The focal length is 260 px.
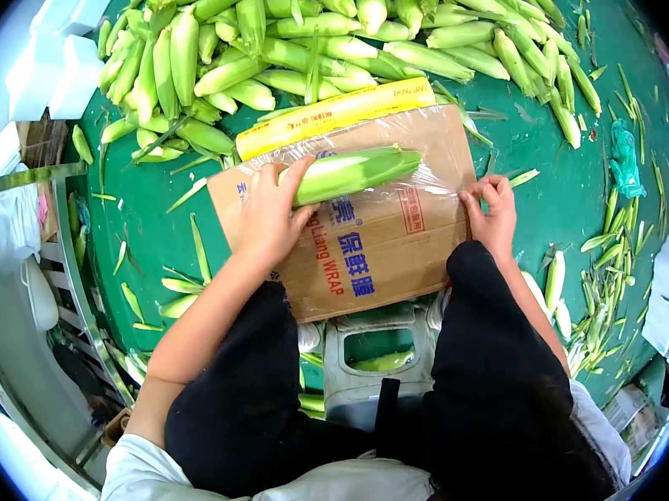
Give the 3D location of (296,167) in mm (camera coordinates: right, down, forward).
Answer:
(-47, -105, 312)

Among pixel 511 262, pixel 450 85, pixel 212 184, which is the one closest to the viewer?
pixel 511 262

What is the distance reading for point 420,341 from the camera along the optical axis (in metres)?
0.522

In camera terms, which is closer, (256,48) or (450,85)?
(256,48)

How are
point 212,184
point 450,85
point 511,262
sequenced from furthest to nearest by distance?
1. point 450,85
2. point 212,184
3. point 511,262

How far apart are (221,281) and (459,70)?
2.133 feet

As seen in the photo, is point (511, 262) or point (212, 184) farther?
point (212, 184)

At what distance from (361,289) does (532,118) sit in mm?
664

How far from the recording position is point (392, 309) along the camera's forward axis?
648mm

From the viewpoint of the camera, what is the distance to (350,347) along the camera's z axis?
0.715 m

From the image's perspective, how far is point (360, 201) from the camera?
38.5cm

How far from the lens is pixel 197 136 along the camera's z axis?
51.6cm

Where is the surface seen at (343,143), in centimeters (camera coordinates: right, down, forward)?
(1.4, -16.1, 36.2)

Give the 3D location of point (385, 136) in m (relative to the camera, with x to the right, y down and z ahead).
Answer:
(0.078, -0.171, 0.354)

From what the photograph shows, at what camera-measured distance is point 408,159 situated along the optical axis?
1.090ft

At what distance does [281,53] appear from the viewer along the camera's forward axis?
0.391 m

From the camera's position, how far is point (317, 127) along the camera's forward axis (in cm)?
45.4

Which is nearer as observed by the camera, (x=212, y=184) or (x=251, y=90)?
(x=212, y=184)

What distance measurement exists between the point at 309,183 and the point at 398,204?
0.144m

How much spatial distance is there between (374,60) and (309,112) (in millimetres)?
195

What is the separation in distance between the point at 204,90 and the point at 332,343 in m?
0.646

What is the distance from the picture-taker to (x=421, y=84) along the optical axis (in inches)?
16.05

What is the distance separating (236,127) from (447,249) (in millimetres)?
549
